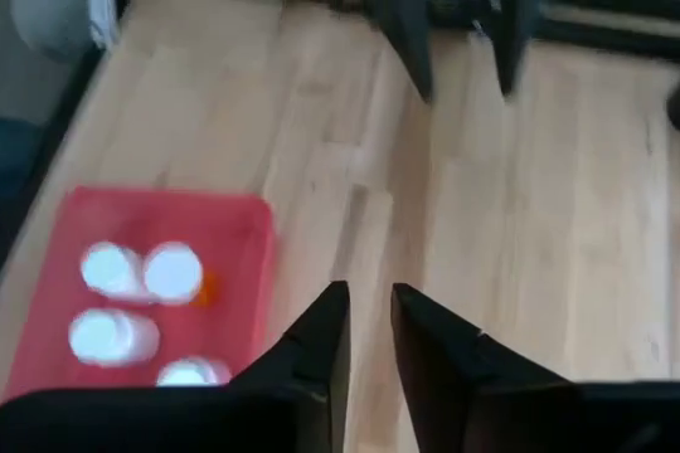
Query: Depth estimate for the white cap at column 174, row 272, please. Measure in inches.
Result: 12.8
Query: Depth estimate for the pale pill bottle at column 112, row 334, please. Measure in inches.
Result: 12.2
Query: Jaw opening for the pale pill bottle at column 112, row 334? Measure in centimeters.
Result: 4.5
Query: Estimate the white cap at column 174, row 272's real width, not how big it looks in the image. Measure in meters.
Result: 0.047
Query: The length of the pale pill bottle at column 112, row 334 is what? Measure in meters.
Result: 0.073
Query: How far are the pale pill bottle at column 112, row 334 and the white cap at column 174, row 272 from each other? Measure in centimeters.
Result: 6.4
